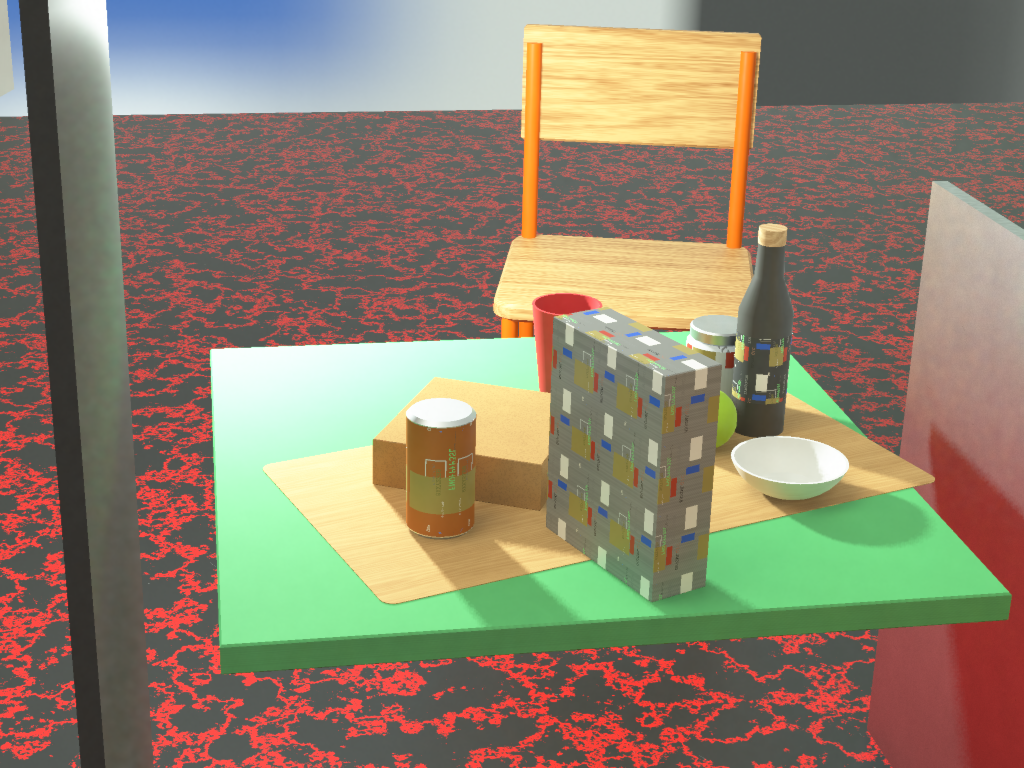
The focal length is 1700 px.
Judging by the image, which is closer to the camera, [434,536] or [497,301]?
[434,536]

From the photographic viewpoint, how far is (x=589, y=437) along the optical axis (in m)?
1.550

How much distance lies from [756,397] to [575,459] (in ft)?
1.130

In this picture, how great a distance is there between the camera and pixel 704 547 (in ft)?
5.002

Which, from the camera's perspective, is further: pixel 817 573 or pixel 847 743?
pixel 847 743

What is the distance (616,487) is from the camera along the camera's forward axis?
152.7 centimetres

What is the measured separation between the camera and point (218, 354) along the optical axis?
2063mm

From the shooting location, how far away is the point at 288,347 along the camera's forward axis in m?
2.092

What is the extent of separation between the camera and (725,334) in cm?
188.4

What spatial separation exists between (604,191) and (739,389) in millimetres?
3423

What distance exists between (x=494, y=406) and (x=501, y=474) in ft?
0.444

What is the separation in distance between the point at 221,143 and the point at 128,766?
4.139 m

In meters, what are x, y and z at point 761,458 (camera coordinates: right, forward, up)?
(0.261, 1.775, -0.078)

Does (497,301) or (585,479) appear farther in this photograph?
(497,301)

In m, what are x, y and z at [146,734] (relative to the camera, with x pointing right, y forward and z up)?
(-0.461, 2.143, -0.443)

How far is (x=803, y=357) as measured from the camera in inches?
154.11

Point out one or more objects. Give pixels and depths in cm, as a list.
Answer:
- box (632,450): 149.4 cm
- bowl (789,466): 177.5 cm

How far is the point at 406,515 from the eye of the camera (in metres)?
1.632
